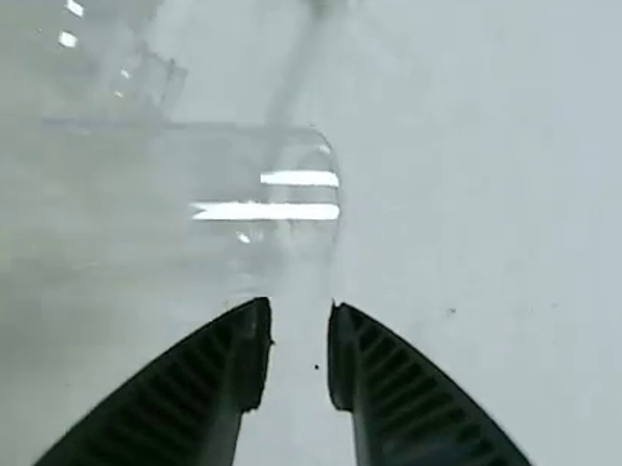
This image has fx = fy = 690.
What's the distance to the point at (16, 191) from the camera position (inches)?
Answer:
Roughly 7.9 inches.
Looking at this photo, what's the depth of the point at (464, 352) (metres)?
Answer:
About 0.236 metres from the camera.
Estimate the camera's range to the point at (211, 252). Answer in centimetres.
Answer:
Close to 21.6 centimetres.
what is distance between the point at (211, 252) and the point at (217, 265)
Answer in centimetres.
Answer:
They're about 0.5 centimetres apart.
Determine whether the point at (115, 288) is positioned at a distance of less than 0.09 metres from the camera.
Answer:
No.
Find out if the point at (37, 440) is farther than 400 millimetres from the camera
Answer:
No.
